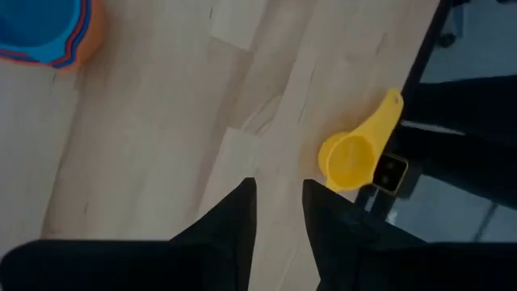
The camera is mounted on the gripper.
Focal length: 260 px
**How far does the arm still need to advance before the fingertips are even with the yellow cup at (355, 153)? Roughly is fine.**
19cm

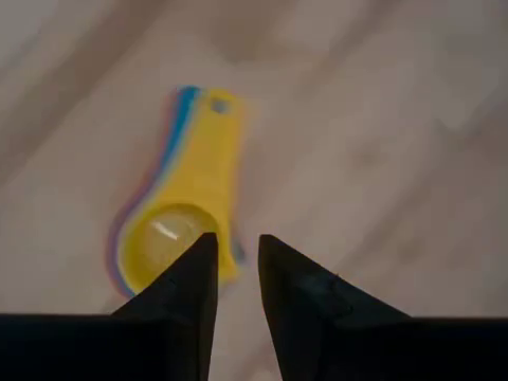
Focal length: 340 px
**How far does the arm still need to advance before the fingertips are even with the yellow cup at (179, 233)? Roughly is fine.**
9cm

